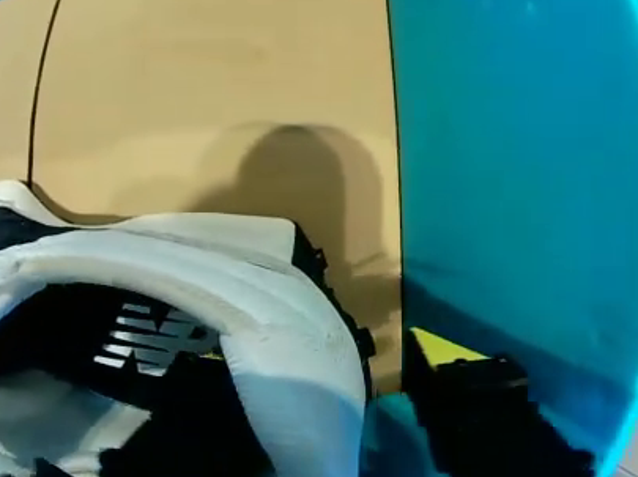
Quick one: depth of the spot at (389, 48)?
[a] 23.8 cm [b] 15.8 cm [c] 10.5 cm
b
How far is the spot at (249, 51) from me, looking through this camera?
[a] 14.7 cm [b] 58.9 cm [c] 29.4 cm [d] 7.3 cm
a
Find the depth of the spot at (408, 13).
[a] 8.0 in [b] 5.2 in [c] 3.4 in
b
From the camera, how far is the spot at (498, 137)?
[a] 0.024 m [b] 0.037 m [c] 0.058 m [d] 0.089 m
d
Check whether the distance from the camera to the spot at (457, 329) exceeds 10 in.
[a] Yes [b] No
b
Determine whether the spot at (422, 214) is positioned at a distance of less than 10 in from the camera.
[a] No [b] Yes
b
